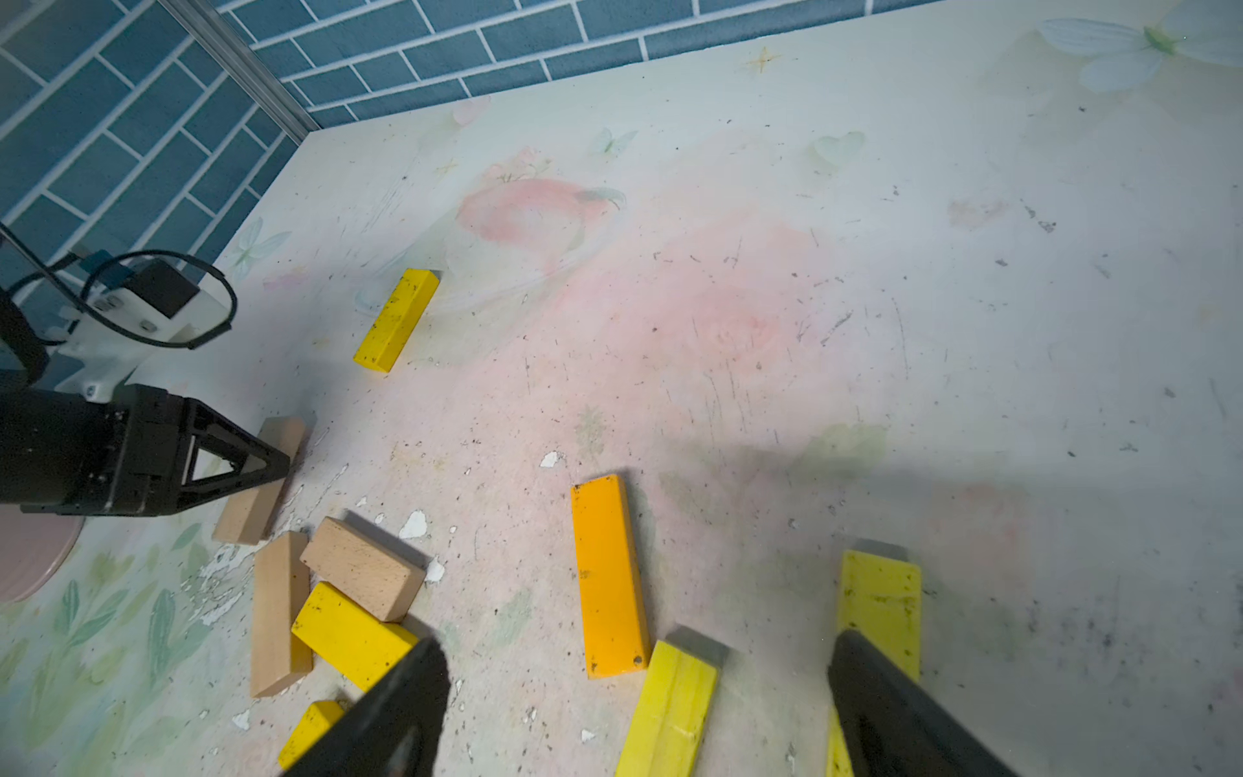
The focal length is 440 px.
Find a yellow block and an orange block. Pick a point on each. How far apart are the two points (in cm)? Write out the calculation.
Yellow block: pixel (673, 707), depth ≈ 18.9 cm
Orange block: pixel (608, 578), depth ≈ 22.1 cm
Difference across the image ≈ 4.9 cm
Depth difference = 22.1 - 18.9 = 3.2 cm
Distance = sqrt(difference across the image^2 + depth difference^2) = sqrt(4.9^2 + 3.2^2) = 5.9 cm
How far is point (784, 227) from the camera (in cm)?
30.2
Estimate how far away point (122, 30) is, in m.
0.521
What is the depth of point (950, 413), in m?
0.219
